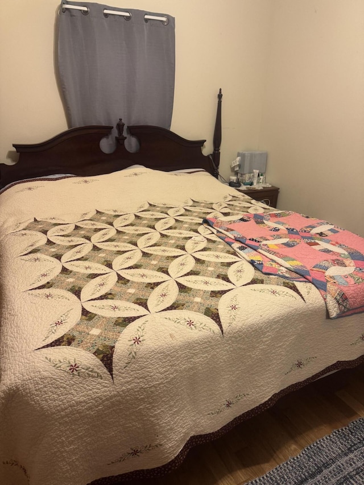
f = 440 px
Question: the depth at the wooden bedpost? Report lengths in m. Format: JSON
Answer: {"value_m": 3.71}

